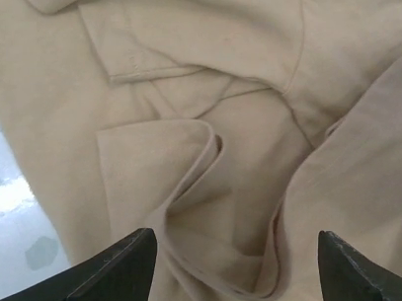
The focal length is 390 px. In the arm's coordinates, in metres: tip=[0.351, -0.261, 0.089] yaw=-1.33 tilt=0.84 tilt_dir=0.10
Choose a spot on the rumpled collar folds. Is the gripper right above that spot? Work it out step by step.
Rumpled collar folds: pixel (232, 221)
Spot straight below the gripper: (220, 215)
Gap right in the image: about 0.007 m
Gap up in the image: about -0.004 m
Image right, in the arm's axes = (cos(yaw), sin(yaw)) = (cos(-1.33), sin(-1.33)) = (0.238, -0.971)
Image up, in the arm's axes = (-sin(yaw), cos(yaw)) = (0.971, 0.238)
Move = gap right * image right + gap up * image up = 0.007 * (0.238, -0.971) + (-0.004) * (0.971, 0.238) = (-0.002, -0.008) m
Target = tip + move = (0.351, -0.261) + (-0.002, -0.008) = (0.349, -0.269) m
Distance to move = sqrt((-0.002)^2 + (-0.008)^2) = 0.008 m
Lined up (within 0.02 m)? 0.008 < 0.02, so yes
